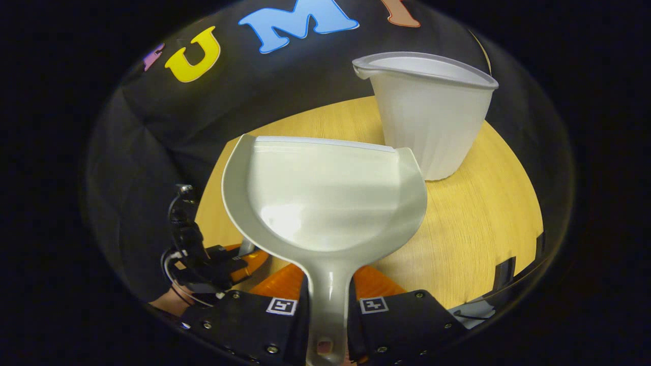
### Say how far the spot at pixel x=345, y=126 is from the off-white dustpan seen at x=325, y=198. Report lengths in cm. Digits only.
32.4

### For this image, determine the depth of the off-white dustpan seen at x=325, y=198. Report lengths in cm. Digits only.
16.4

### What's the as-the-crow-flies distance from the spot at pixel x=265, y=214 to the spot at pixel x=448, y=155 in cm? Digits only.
25.2

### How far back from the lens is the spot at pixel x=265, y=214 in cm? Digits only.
15.3

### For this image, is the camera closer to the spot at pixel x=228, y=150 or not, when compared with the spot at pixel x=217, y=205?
no

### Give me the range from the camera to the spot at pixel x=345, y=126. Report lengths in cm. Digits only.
41.4

